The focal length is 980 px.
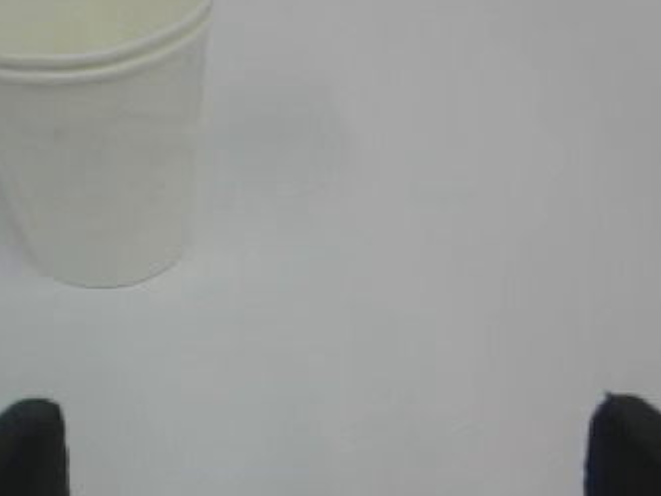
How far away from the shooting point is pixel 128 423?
257mm

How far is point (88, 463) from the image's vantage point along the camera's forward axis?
0.248m

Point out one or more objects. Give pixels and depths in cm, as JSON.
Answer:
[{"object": "paper cup", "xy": [80, 104], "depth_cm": 24.3}]

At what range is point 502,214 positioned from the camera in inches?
12.84

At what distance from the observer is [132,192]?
27.1 centimetres

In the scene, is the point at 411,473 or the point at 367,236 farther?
the point at 367,236

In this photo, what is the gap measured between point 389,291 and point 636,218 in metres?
0.091

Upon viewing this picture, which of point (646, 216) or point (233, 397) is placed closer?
point (233, 397)

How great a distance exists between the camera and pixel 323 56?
1.310 feet

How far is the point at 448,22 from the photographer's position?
1.388 ft

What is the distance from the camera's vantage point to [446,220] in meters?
0.323

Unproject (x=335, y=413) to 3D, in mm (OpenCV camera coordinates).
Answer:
(1, 44, 262)

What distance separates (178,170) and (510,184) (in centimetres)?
12.1

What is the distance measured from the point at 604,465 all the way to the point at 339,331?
6.81 inches

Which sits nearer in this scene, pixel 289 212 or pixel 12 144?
pixel 12 144

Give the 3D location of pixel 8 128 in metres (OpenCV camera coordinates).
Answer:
(-0.083, -0.031, 0.251)

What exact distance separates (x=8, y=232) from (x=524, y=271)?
163 mm

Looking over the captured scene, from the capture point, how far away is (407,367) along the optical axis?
275 millimetres
